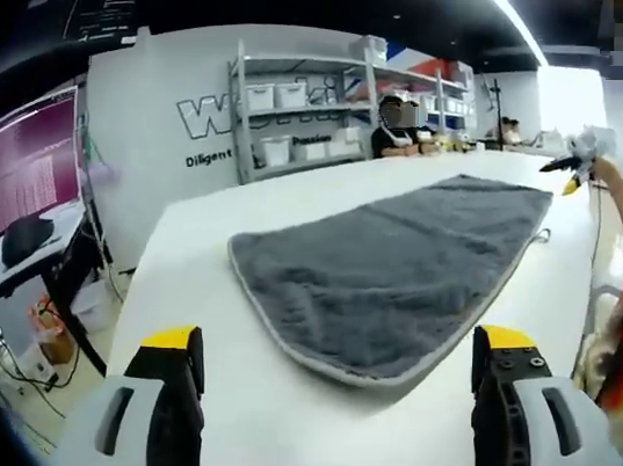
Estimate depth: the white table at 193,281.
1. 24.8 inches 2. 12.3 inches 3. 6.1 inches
2
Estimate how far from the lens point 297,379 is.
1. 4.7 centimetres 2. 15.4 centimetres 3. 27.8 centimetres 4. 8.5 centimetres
2
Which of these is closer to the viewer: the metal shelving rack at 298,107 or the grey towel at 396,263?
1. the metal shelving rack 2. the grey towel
2
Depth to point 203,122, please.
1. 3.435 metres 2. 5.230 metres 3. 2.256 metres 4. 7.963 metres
3
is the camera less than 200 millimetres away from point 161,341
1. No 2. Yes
2
